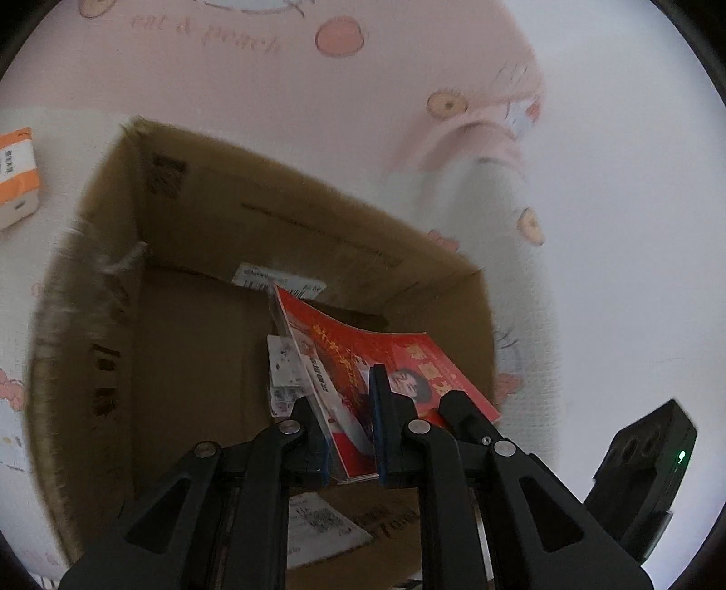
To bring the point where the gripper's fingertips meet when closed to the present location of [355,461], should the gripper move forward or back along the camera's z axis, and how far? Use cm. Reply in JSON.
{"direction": "back", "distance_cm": 4.6}

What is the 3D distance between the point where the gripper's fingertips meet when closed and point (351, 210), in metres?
0.11

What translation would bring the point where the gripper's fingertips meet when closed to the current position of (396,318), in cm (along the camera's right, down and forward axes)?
(4.5, -1.6, 19.1)

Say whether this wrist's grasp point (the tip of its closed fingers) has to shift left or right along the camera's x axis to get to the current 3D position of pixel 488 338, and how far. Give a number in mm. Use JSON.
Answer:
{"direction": "right", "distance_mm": 122}

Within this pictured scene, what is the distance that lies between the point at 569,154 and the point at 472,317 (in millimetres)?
407

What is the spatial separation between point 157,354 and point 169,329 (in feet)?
0.08

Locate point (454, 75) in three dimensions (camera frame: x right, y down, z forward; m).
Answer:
(0.166, -0.389, 0.342)

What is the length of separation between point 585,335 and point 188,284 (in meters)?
0.52

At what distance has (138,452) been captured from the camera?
162mm

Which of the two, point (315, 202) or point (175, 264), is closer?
point (315, 202)

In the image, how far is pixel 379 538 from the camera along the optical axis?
0.449ft

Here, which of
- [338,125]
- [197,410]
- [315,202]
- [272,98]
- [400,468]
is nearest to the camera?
[400,468]

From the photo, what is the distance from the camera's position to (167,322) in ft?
0.70

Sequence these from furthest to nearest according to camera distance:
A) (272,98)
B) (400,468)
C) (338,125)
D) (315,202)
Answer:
(338,125) → (272,98) → (315,202) → (400,468)

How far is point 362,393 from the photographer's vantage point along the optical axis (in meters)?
0.12

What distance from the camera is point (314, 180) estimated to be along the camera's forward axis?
158 mm

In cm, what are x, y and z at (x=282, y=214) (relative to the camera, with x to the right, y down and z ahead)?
(-5.1, -6.0, 18.0)

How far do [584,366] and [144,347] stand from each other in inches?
21.10

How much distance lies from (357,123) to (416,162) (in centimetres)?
12.0

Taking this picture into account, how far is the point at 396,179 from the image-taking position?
452 millimetres

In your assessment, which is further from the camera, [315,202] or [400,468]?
[315,202]

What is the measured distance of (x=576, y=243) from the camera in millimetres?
353

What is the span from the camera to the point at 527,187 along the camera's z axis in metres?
0.34

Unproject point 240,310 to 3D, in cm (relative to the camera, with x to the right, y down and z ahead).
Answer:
(-11.8, 0.8, 26.6)

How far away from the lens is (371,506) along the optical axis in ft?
0.59

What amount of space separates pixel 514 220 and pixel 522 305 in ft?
0.38

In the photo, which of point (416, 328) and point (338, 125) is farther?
point (338, 125)
